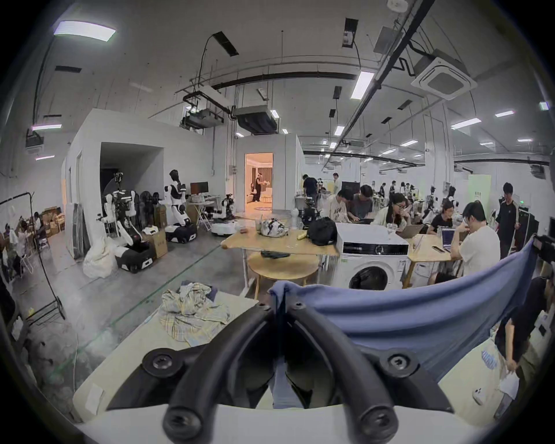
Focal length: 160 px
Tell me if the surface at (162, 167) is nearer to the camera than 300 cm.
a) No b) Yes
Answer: a
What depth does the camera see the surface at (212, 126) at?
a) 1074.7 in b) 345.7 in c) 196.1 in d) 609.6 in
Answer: c
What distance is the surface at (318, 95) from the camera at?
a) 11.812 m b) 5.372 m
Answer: b
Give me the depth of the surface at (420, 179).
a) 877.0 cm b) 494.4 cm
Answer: b
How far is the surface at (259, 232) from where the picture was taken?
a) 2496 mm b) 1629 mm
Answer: b
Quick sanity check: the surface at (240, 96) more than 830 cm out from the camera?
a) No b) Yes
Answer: a
